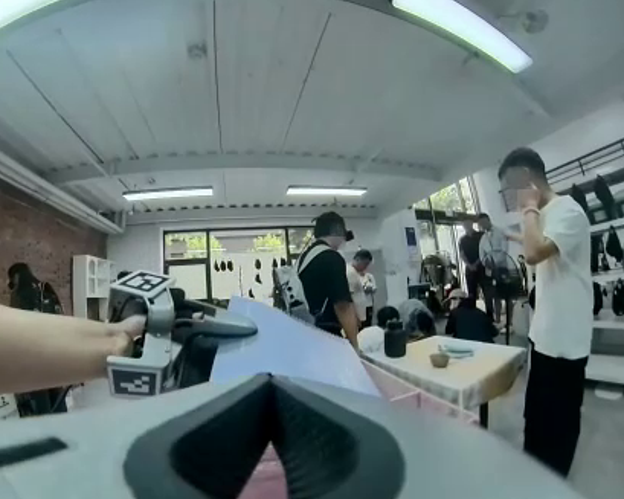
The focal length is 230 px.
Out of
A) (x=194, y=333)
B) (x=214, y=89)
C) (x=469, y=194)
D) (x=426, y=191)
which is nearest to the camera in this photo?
(x=194, y=333)

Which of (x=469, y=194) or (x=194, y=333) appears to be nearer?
(x=194, y=333)

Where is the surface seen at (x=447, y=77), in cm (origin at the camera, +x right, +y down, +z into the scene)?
(125.4, -153.8, 171.9)

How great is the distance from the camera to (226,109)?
1.881m

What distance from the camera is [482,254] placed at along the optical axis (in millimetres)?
3217

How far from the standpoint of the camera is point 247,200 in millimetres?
4097

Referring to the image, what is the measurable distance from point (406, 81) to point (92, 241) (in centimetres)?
497.3

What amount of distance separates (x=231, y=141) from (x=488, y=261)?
3.766 meters

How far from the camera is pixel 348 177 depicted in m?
3.706

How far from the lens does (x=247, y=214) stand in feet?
14.260

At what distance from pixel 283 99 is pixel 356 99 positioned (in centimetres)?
68.9

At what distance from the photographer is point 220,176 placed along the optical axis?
3085mm

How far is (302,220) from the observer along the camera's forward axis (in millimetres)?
4691

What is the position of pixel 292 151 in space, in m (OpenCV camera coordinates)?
(-0.226, -1.221, 2.777)

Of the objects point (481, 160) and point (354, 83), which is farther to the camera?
point (481, 160)

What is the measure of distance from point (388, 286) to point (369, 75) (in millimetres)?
4076

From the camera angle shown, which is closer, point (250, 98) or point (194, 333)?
point (194, 333)

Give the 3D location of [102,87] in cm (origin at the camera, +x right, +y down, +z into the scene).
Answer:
(-160.0, -135.2, 119.1)

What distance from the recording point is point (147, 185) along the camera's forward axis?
2.869 metres

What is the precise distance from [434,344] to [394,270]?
3.780 meters

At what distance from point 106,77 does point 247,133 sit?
145.1 cm

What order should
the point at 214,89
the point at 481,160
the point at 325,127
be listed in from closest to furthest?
the point at 214,89, the point at 325,127, the point at 481,160

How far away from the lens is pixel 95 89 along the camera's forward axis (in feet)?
3.827
